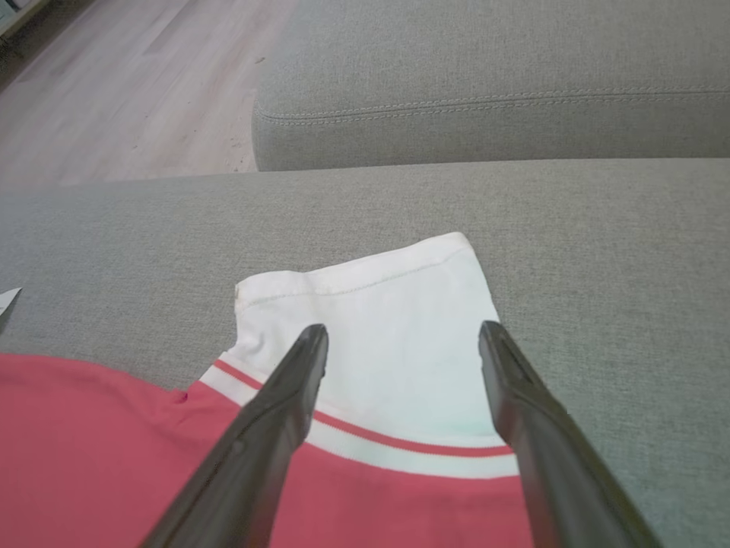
the spot at (88,517) depth value (cm) = 16.7
the spot at (365,249) range from camera (cm) = 22.2
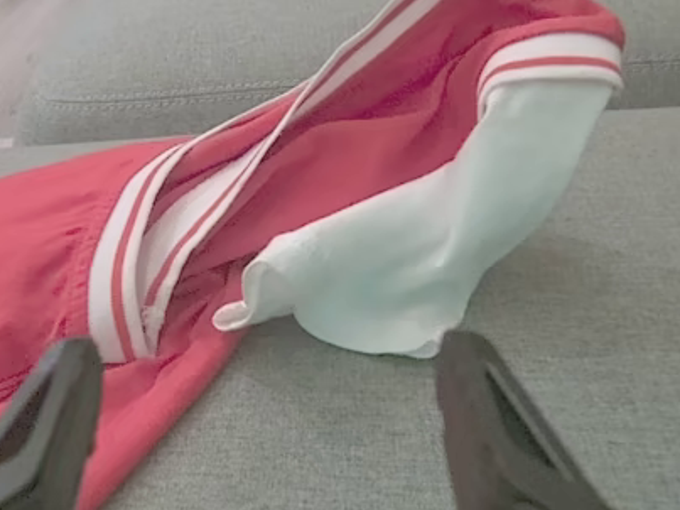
the spot at (171,282) depth value (cm) = 25.9
the spot at (12,468) range from camera (cm) = 8.1
